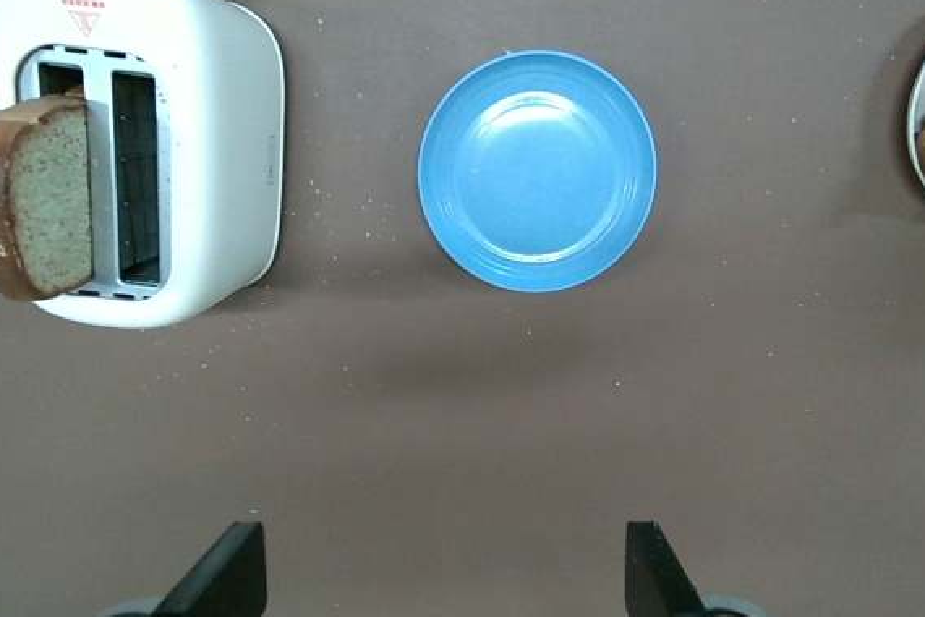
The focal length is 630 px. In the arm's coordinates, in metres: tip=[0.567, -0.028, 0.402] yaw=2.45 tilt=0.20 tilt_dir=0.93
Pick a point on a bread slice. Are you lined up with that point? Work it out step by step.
Bread slice: at (29, 211)
Going straight down, the gripper lands at: (468, 241)
Gap right in the image ≈ -0.226 m
Gap up in the image ≈ 0.062 m
Image right, in the arm's axes = (cos(yaw), sin(yaw)) = (cos(2.45), sin(2.45)) = (-0.770, 0.638)
Image up, in the arm's axes = (-sin(yaw), cos(yaw)) = (-0.638, -0.770)
Move = gap right × image right + gap up × image up = -0.226 × (-0.770, 0.638) + 0.062 × (-0.638, -0.770) = (0.134, -0.192) m
Goal = tip + move = (0.567, -0.028) + (0.134, -0.192) = (0.701, -0.220) m
Distance to move = √(0.134² + (-0.192)²) = 0.234 m
Lined up (within 0.02 m)? 0.234 ≥ 0.02, so no
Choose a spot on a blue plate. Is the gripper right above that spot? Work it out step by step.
Blue plate: at (537, 151)
Going straight down, the gripper lands at: (468, 241)
Gap right in the image ≈ 0.060 m
Gap up in the image ≈ 0.075 m
Image right, in the arm's axes = (cos(yaw), sin(yaw)) = (cos(2.45), sin(2.45)) = (-0.770, 0.638)
Image up, in the arm's axes = (-sin(yaw), cos(yaw)) = (-0.638, -0.770)
Move = gap right × image right + gap up × image up = 0.060 × (-0.770, 0.638) + 0.075 × (-0.638, -0.770) = (-0.094, -0.019) m
Goal = tip + move = (0.567, -0.028) + (-0.094, -0.019) = (0.473, -0.047) m
Distance to move = √((-0.094)² + (-0.019)²) = 0.096 m
Lined up (within 0.02 m)? 0.096 ≥ 0.02, so no
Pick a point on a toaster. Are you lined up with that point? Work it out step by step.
Toaster: at (177, 67)
Going straight down, the gripper lands at: (468, 241)
Gap right in the image ≈ -0.164 m
Gap up in the image ≈ 0.137 m
Image right, in the arm's axes = (cos(yaw), sin(yaw)) = (cos(2.45), sin(2.45)) = (-0.770, 0.638)
Image up, in the arm's axes = (-sin(yaw), cos(yaw)) = (-0.638, -0.770)
Move = gap right × image right + gap up × image up = -0.164 × (-0.770, 0.638) + 0.137 × (-0.638, -0.770) = (0.039, -0.210) m
Goal = tip + move = (0.567, -0.028) + (0.039, -0.210) = (0.606, -0.238) m
Distance to move = √(0.039² + (-0.210)²) = 0.214 m
Lined up (within 0.02 m)? 0.214 ≥ 0.02, so no
